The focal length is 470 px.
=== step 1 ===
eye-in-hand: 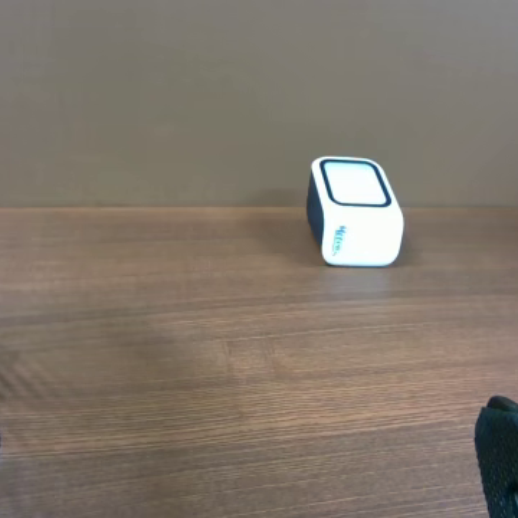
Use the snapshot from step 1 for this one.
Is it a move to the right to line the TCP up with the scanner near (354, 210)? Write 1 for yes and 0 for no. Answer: 1
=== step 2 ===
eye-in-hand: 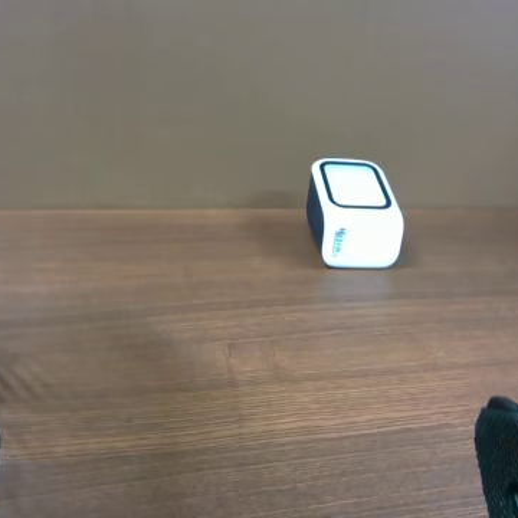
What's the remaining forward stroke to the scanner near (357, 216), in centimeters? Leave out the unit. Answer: 39.7
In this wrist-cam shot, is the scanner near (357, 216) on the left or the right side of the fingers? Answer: right
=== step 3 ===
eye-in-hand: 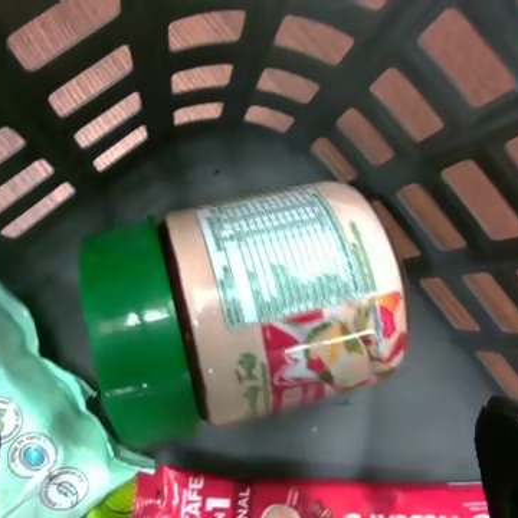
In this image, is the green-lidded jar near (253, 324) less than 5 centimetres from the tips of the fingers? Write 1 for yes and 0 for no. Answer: 1
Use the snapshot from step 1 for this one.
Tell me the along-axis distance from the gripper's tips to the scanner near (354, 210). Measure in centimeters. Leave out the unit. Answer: 40.1
